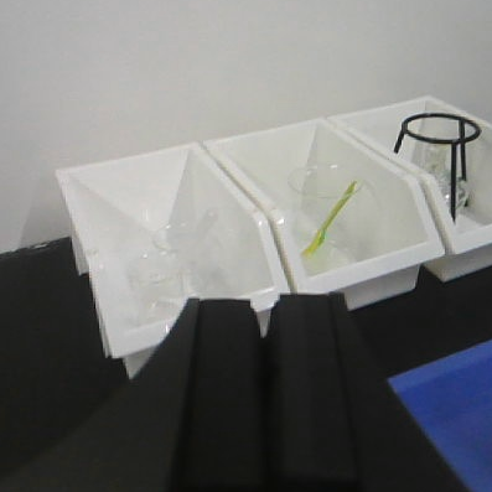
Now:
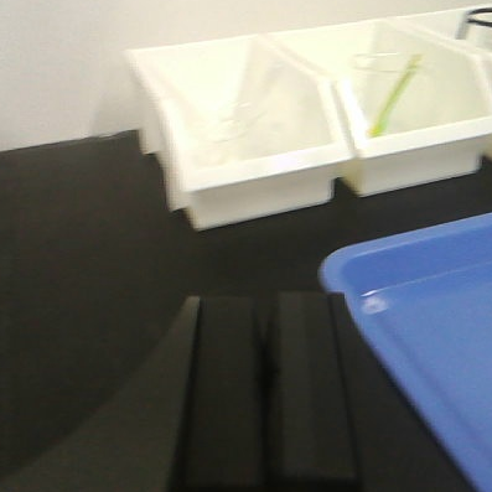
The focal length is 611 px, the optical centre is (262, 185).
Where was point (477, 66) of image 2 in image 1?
[414, 188]
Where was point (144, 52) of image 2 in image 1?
[74, 172]
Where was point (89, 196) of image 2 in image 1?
[19, 335]
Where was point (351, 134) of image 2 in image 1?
[291, 275]
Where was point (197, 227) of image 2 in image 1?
[131, 376]
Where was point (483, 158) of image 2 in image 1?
[423, 270]
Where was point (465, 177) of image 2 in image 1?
[405, 296]
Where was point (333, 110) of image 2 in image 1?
[272, 250]
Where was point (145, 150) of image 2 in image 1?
[80, 267]
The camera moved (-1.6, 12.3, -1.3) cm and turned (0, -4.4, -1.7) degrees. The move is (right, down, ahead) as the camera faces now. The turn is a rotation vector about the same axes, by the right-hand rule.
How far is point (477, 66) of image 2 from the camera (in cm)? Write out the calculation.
Same point in image 1: (414, 188)
Lens distortion: small
Without the rotation = (414, 188) rotated by (0, 4.4, 1.7) degrees = (465, 193)
Disparity in y = 193 - 66 = 127 px
Pixels from centre = 193 - 185 = 8 px
Depth = (focal length × move down - pixels from centre × move ahead) / disparity = (611 × 12.3 - 8 × (-1.3)) / 127 = (7515.3 - (-10.4)) / 127 = 7525.7 / 127 = 59.3 cm
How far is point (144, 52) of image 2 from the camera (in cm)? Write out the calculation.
Same point in image 1: (74, 172)
Lens distortion: small
Without the rotation = (74, 172) rotated by (0, 4.4, 1.7) degrees = (125, 167)
Disparity in y = 167 - 52 = 115 px
Pixels from centre = 167 - 185 = -18 px
Depth = (focal length × move down - pixels from centre × move ahead) / disparity = (611 × 12.3 - (-18) × (-1.3)) / 115 = (7515.3 - 23.4) / 115 = 7491.9 / 115 = 65.1 cm
